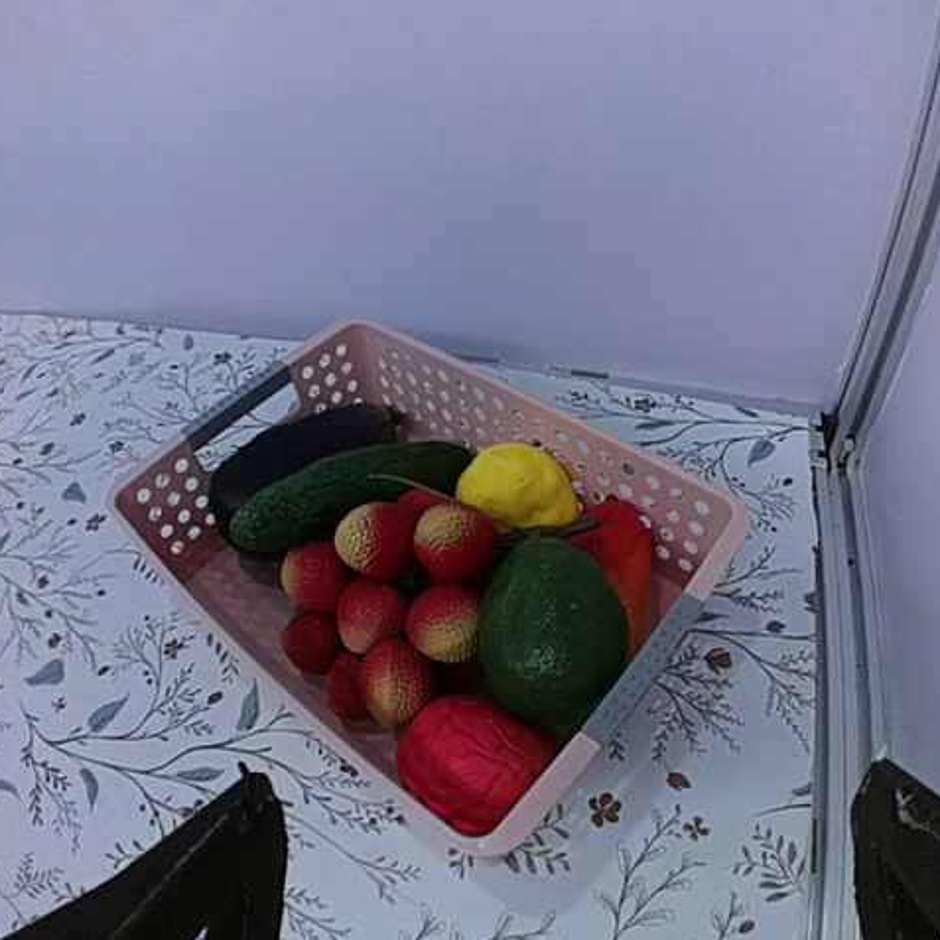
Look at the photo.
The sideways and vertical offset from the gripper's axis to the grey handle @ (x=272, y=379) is 7.0 inches left and 1.1 inches down.
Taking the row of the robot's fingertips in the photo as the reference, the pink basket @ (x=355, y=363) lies above it.
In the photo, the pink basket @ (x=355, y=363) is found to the left of the gripper.
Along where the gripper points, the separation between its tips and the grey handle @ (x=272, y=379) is 12.4 inches.
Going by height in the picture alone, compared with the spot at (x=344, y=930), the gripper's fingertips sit higher.
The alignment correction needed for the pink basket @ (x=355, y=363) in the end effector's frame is 5.4 inches left and 1.4 inches down.
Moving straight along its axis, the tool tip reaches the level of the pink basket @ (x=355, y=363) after 14.5 inches.
